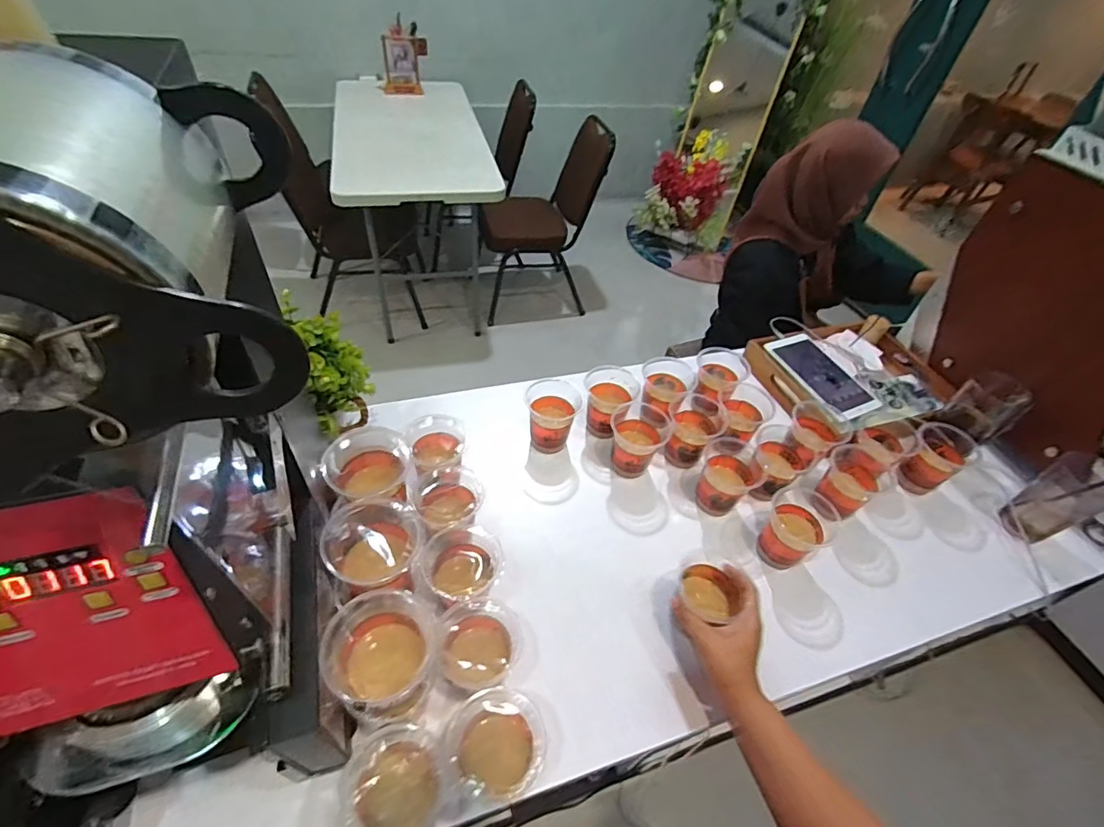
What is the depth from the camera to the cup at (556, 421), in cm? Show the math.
Edge pixels: (553, 378), (553, 454)
True span parallel to the image plane ≈ 12.1 cm
Span in pixels = 454 - 378 = 76 px
Focal length ≈ 510 px
Distance from the camera = focal length · true span / span in pixels = 510 · 12.1 / 76 = 81.2 cm
